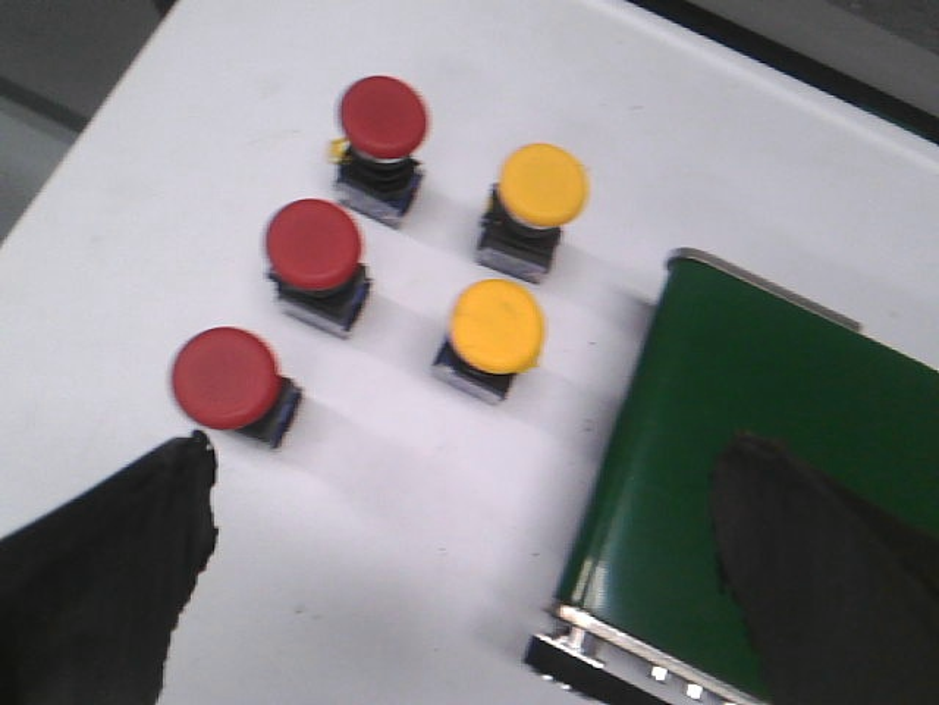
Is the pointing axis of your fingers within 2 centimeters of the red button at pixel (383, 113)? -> No
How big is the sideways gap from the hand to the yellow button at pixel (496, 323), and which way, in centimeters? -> Right by 1.3 centimeters
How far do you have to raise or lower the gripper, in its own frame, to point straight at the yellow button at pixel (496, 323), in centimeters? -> Down by 2.8 centimeters
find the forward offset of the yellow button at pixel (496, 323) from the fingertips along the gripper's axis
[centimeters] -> Around 16.9 centimeters
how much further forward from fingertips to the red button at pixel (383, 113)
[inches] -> Around 8.7 inches
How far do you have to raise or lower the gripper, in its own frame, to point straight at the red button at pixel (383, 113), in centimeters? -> Up by 4.7 centimeters
